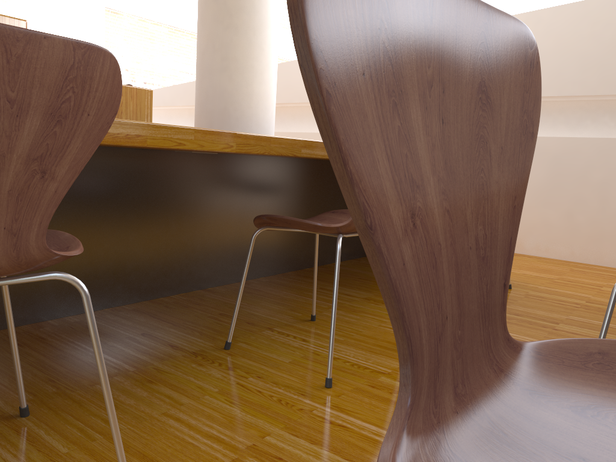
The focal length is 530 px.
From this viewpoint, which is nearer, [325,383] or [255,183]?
[325,383]

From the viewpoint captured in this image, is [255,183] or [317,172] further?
[317,172]

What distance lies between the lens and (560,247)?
3485 millimetres

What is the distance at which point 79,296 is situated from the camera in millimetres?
1764

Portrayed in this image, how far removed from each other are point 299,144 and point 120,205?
0.76 metres

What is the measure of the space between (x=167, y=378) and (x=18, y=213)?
71cm

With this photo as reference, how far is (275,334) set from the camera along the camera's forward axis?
169 cm

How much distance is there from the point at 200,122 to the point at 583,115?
253 cm

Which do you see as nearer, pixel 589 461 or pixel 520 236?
pixel 589 461

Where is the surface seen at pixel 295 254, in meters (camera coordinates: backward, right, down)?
(-2.65, -0.06, 0.11)

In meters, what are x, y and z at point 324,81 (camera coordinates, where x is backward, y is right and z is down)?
(-0.25, 0.01, -0.07)

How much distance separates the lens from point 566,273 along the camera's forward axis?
3021mm

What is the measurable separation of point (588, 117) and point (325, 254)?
2.08 meters

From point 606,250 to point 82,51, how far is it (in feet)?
11.2

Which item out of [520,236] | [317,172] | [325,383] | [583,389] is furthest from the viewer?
[520,236]

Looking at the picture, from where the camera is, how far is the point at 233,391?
126cm

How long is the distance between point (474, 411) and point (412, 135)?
20 cm

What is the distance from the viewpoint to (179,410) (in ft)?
3.77

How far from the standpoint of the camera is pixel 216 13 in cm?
262

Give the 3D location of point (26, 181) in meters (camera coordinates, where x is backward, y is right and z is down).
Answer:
(-0.70, -0.37, -0.06)

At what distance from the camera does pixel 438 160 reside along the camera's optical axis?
38 cm

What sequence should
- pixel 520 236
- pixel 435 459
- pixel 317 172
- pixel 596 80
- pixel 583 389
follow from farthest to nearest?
pixel 520 236
pixel 596 80
pixel 317 172
pixel 583 389
pixel 435 459

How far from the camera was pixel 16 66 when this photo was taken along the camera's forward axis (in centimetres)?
65
